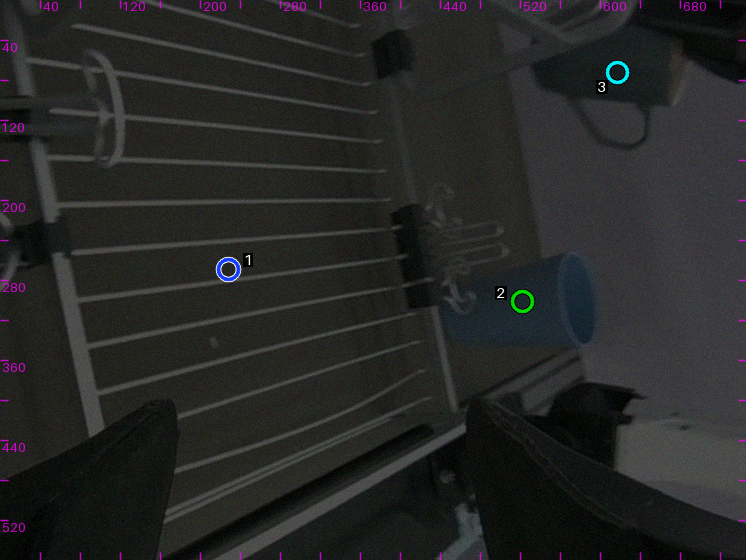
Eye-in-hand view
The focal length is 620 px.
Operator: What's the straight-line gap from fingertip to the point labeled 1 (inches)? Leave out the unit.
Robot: 11.5
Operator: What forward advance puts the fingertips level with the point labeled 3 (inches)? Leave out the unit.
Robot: 14.4
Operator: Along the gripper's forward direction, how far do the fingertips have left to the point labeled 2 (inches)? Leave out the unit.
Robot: 11.7
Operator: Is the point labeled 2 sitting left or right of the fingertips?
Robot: right
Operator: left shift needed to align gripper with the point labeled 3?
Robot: No.
